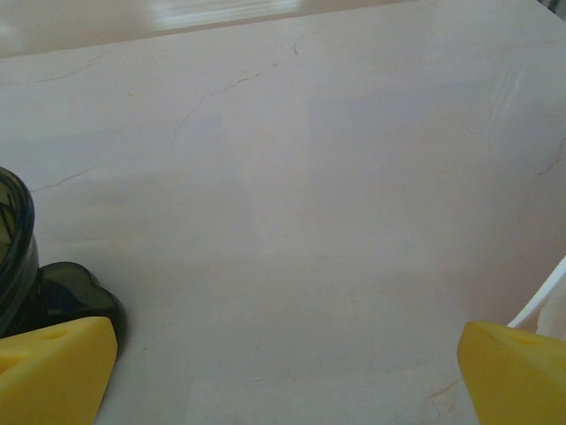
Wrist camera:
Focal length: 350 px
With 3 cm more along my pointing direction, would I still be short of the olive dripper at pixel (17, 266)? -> No
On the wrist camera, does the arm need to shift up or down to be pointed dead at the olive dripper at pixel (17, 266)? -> up
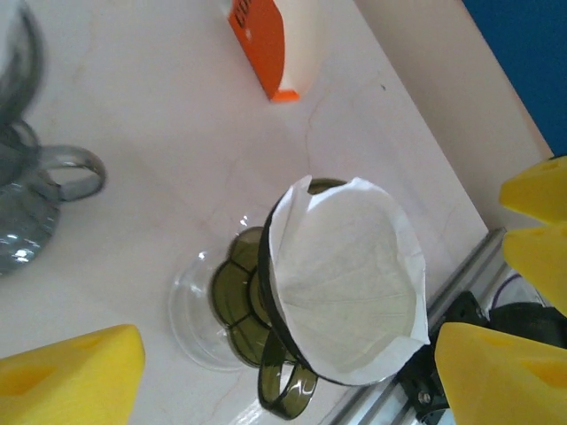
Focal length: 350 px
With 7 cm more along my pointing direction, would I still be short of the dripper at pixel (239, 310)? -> Yes
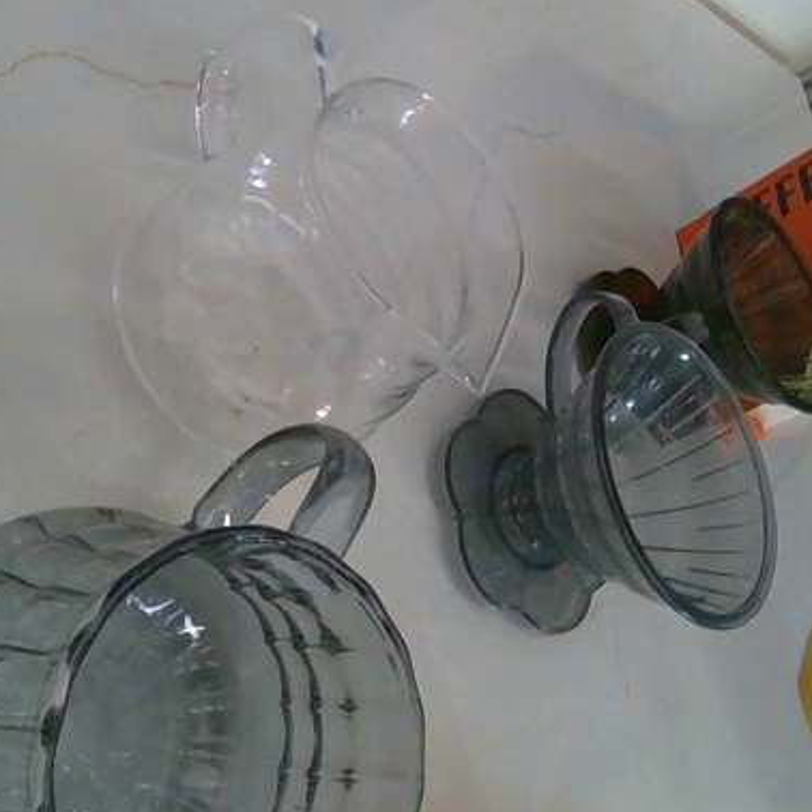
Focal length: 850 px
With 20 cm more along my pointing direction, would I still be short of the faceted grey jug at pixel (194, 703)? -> No
